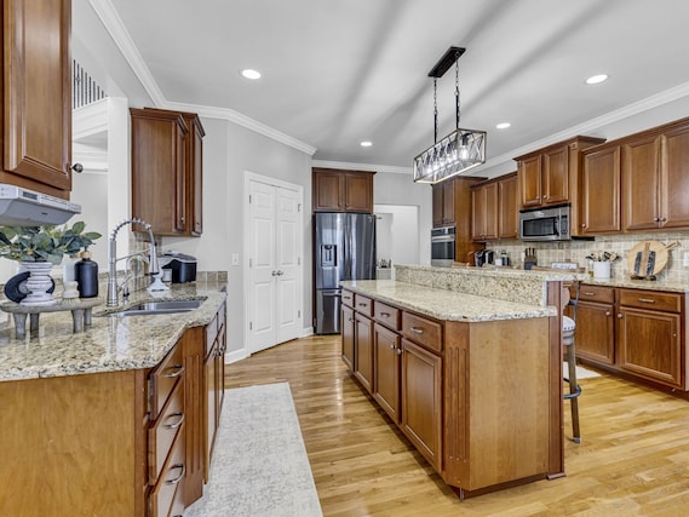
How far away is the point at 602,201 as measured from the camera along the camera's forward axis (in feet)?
11.9

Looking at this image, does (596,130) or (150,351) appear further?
(596,130)

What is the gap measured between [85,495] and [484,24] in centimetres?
298

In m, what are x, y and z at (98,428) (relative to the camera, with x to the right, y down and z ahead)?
(-0.65, 0.45, 0.99)

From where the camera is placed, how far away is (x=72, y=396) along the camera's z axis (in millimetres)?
980

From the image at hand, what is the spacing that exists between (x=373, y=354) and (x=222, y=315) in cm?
110

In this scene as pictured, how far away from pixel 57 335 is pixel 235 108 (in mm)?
3150

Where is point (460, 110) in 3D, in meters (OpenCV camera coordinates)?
(1.21, -1.53, 3.71)

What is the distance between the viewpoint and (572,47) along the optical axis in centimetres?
256

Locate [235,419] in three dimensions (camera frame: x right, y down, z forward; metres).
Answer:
(-0.77, 1.14, 2.59)

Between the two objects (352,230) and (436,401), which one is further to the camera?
(352,230)

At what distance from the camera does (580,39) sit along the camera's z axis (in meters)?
2.45

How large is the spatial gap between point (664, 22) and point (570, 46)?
0.52m

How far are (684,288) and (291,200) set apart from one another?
411 centimetres

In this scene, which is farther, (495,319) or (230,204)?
(230,204)

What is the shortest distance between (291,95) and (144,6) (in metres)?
1.41

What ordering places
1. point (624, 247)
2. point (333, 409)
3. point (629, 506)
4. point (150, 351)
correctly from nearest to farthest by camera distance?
point (150, 351) → point (629, 506) → point (333, 409) → point (624, 247)

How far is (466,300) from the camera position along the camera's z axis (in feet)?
6.77

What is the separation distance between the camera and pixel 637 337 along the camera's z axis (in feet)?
10.0

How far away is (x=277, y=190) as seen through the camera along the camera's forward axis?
15.3 feet

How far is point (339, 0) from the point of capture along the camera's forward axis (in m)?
2.15

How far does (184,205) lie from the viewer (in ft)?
10.3

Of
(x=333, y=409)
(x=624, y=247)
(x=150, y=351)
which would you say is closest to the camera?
(x=150, y=351)
